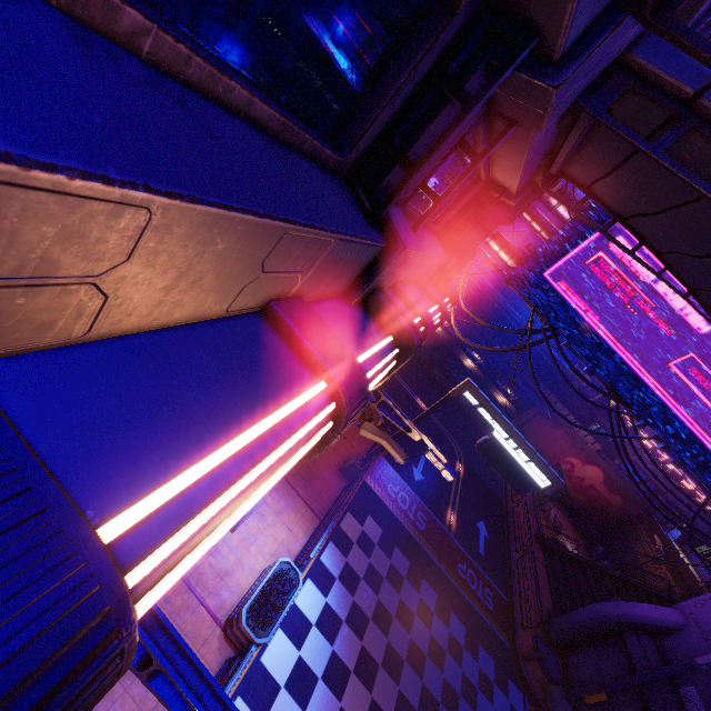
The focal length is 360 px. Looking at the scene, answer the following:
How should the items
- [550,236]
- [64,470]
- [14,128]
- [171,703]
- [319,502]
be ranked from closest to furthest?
[14,128] → [64,470] → [171,703] → [550,236] → [319,502]

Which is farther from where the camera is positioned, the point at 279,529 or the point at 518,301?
the point at 518,301

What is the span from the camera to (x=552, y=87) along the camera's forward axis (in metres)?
2.56

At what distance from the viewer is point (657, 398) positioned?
40.3 feet

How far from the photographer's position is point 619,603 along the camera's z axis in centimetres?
1805

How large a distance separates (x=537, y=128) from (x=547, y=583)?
28.2 m

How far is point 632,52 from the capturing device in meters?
3.06

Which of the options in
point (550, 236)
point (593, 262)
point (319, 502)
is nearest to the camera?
point (593, 262)

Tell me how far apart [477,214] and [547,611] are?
23.9 meters

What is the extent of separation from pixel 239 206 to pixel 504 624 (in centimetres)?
2292

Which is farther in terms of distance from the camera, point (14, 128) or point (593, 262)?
point (593, 262)

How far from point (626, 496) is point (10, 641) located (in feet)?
147

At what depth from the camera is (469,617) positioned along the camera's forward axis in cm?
1630

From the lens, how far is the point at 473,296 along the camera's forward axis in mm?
38562

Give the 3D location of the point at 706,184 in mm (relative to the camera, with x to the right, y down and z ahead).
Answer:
(3187, -1551, 3232)

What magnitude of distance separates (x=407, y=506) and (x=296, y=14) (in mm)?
19574

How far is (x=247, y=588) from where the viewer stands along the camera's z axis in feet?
33.9

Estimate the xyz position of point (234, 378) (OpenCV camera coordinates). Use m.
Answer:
(-0.58, 0.11, 1.70)

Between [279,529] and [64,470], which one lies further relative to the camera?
[279,529]

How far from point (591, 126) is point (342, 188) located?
3.91 meters

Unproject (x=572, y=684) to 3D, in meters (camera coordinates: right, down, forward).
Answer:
(10.71, 16.24, 17.53)

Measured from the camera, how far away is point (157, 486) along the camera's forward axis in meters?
1.14

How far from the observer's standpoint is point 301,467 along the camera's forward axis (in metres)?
14.9
